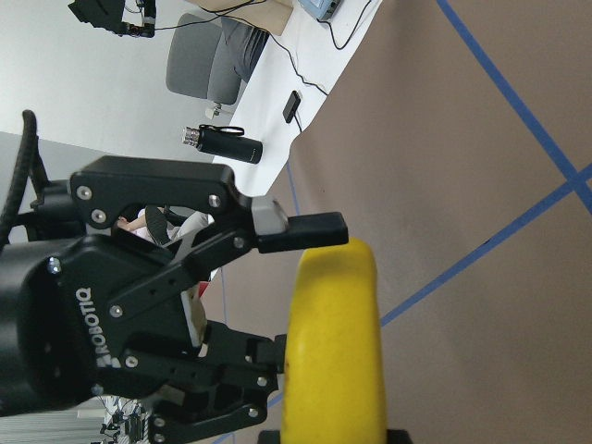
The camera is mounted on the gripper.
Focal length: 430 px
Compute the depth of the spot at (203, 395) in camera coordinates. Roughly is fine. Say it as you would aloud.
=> two hundred twelve millimetres
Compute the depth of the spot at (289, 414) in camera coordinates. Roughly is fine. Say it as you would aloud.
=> one hundred fifty-eight millimetres
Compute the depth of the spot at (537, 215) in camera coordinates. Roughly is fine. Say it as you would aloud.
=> three hundred sixty-three millimetres
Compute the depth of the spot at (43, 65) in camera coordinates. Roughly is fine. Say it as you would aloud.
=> two thousand six hundred seventy-eight millimetres
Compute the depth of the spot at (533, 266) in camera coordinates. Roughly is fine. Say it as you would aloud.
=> three hundred sixty-one millimetres
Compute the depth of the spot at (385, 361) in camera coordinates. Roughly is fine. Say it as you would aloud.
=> five hundred seven millimetres
